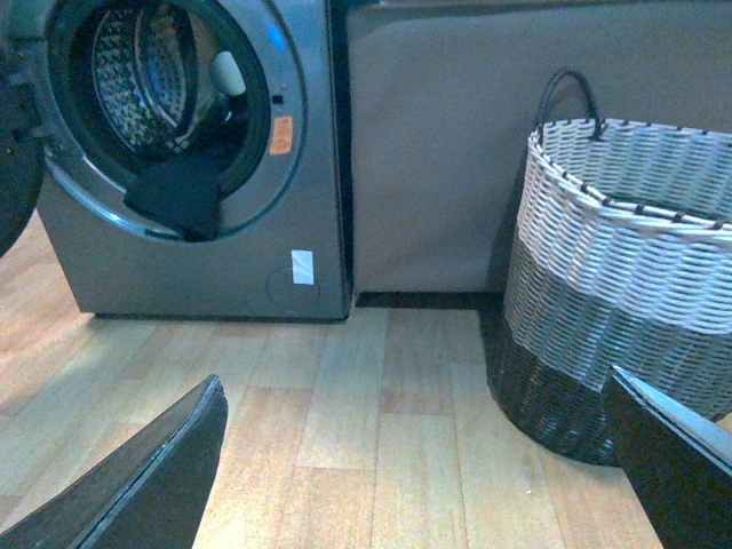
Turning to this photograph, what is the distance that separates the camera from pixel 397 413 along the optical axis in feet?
2.617

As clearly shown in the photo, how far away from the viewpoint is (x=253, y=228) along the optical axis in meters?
0.877

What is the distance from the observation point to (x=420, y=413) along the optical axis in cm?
79.6

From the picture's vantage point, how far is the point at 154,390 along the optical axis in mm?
855

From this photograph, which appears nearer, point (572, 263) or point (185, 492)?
point (185, 492)

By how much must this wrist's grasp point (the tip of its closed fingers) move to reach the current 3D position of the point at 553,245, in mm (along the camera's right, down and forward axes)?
(232, -67, 483)

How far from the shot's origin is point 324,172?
2.655 feet

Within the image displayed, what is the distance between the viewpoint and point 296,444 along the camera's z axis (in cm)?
74.7

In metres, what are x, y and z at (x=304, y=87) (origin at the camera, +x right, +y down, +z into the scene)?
(-0.101, -0.316, 0.743)

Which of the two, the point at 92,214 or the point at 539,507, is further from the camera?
the point at 92,214

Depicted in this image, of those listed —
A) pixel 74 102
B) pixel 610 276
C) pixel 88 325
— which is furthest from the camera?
pixel 88 325

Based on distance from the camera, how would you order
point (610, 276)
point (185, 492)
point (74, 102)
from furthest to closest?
point (74, 102)
point (610, 276)
point (185, 492)

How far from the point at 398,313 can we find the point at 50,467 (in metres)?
0.692

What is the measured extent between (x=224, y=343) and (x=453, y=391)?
0.479m

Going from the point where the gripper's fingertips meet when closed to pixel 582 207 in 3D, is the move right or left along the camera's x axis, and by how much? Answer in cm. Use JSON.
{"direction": "right", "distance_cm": 24.5}

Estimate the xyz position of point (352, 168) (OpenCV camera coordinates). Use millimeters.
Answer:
(-24, -201, 821)

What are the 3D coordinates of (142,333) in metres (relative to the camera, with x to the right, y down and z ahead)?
(-0.489, 0.117, 0.989)

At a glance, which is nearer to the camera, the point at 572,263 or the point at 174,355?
the point at 572,263

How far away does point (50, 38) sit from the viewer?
0.744 metres

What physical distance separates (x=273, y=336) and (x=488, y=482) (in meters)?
0.512

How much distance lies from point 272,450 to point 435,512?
0.272 m

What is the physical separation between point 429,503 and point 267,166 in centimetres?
61.5

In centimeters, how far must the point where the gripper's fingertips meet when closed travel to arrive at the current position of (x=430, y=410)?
74.0

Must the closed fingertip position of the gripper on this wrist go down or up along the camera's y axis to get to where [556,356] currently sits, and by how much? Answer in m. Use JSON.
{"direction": "down", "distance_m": 0.084}

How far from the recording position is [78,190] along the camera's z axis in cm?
87.1

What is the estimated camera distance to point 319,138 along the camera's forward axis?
78.1 centimetres

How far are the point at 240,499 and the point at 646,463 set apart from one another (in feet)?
2.245
